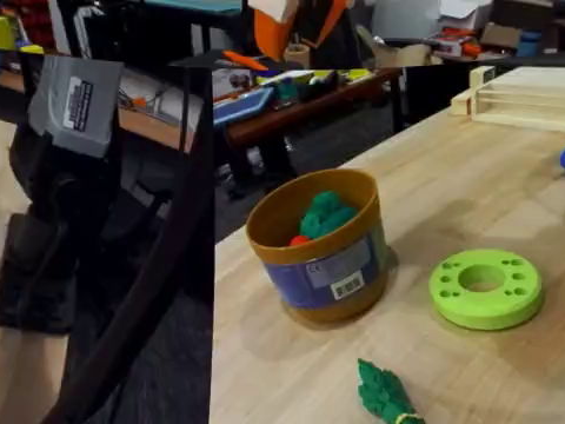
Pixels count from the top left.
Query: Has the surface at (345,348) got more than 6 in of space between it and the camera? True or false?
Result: True.
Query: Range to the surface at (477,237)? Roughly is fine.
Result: 19 in.
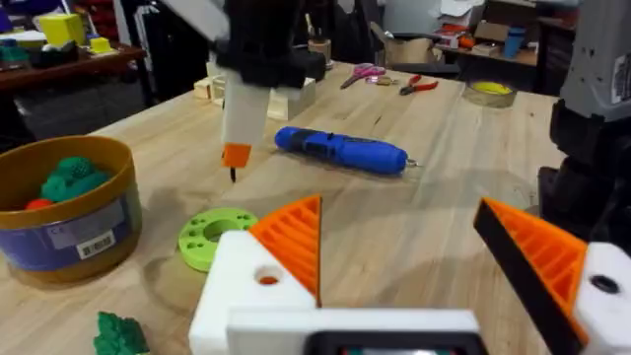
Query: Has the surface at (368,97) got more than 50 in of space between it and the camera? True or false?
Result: False.
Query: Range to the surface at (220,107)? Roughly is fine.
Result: 29 in.
